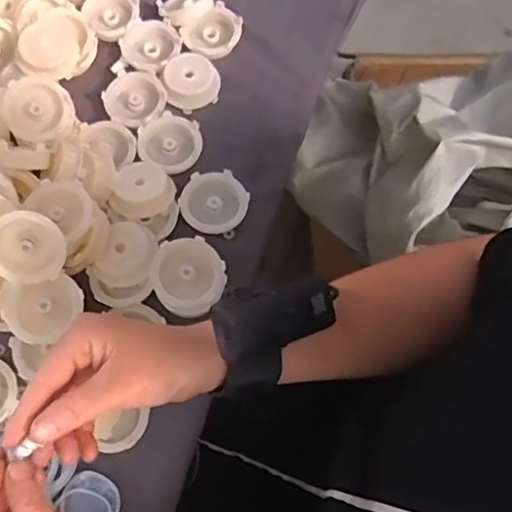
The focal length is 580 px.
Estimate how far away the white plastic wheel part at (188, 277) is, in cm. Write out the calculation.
Opposite edges: (188, 238), (188, 318)
Physical span: about 6.2 cm
Span in the image = 318 - 238 = 80 px
Distance = focal length * physical span / span in the image = 580 * 6.2 / 80 = 45.0 cm
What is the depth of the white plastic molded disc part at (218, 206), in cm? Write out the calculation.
Opposite edges: (178, 202), (249, 202)
Physical span: about 5.8 cm
Span in the image = 249 - 178 = 71 px
Distance = focal length * physical span / span in the image = 580 * 5.8 / 71 = 47.4 cm
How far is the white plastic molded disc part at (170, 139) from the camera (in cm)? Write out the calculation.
Opposite edges: (137, 142), (203, 142)
Physical span: about 5.7 cm
Span in the image = 203 - 137 = 66 px
Distance = focal length * physical span / span in the image = 580 * 5.7 / 66 = 50.1 cm
